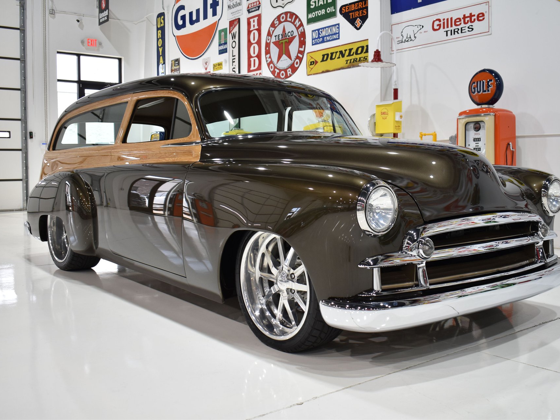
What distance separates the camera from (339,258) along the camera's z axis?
85.9 inches

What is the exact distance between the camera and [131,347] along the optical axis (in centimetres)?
274

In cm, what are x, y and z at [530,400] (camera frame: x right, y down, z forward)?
(99, 75, 207)

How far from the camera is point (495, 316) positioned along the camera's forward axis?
124 inches

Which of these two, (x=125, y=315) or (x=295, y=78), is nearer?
(x=125, y=315)

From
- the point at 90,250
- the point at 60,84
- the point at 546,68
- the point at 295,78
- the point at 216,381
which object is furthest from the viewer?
the point at 60,84

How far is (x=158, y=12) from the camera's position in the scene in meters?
12.4

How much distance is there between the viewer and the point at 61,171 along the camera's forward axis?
4445mm

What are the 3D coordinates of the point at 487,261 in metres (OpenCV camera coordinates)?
(0.99, 0.24, 2.50)

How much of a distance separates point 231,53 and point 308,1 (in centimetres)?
226

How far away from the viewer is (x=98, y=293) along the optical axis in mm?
3897

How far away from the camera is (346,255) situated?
2.17 m

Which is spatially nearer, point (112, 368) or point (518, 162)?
point (112, 368)

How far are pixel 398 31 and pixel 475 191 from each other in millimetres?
5266

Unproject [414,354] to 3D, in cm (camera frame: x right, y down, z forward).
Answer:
(66, 71, 256)

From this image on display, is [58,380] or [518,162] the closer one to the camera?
[58,380]

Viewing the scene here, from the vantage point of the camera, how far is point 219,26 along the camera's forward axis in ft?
34.0

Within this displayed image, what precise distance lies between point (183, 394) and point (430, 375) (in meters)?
1.07

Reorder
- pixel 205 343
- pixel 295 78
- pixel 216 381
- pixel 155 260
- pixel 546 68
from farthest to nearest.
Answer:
pixel 295 78, pixel 546 68, pixel 155 260, pixel 205 343, pixel 216 381

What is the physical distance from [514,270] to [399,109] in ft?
15.1

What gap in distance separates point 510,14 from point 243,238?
487 cm

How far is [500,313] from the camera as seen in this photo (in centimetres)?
321

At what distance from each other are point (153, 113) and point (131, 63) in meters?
10.7
